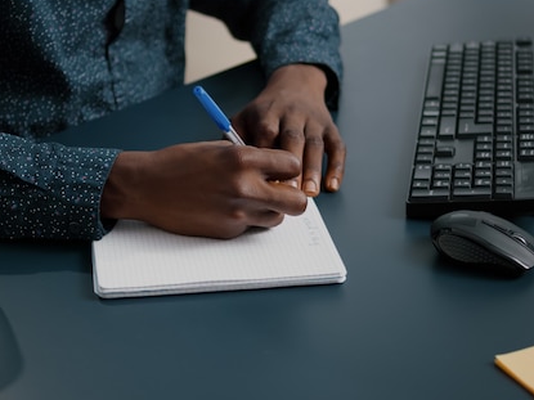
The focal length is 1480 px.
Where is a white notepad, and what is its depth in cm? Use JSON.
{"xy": [215, 259], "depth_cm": 123.6}
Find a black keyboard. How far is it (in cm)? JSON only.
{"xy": [478, 131], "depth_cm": 141.7}
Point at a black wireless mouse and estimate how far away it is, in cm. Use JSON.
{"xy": [485, 242], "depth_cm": 120.3}
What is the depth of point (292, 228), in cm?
128.4
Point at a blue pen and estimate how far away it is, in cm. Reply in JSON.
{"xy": [218, 116], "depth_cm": 133.5}
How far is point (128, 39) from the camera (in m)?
1.64
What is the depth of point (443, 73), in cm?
157.9
